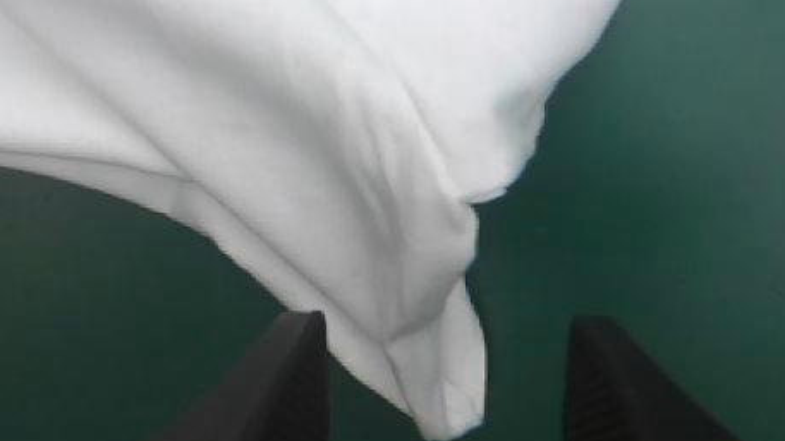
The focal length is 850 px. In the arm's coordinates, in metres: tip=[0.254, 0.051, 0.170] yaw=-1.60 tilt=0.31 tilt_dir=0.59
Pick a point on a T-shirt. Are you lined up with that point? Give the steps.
T-shirt: at (234, 38)
Where the gripper would land: (505, 243)
Error right in the picture: about -0.050 m
Error up in the picture: about 0.049 m
Picture right, in the arm's axes = (cos(yaw), sin(yaw)) = (cos(-1.60), sin(-1.60)) = (-0.029, -1.000)
Picture up, in the arm's axes = (-sin(yaw), cos(yaw)) = (1.000, -0.029)
Move = error right * picture right + error up * picture up = -0.050 * (-0.029, -1.000) + 0.049 * (1.000, -0.029) = (0.050, 0.049) m
Goal = tip + move = (0.254, 0.051) + (0.050, 0.049) = (0.304, 0.100) m
Distance to move = sqrt(0.050^2 + 0.049^2) = 0.070 m
Lined up (within 0.02 m)? 0.070 >= 0.02, so no
